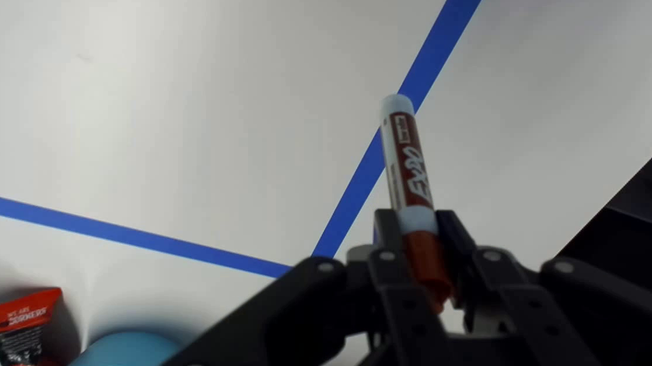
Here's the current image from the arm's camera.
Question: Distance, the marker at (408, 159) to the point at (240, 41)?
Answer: Around 193 mm, point to point.

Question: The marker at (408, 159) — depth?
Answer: It's 185 mm away.

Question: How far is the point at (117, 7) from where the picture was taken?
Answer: Depth: 303 mm.

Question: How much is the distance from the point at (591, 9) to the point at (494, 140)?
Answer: Roughly 122 mm in a straight line.

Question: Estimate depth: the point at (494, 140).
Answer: Looks like 385 mm.

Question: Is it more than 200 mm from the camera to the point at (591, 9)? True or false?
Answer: true

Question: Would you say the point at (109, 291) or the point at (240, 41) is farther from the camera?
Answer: The point at (109, 291) is farther.

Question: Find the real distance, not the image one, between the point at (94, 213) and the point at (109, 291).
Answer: The distance is about 116 mm.

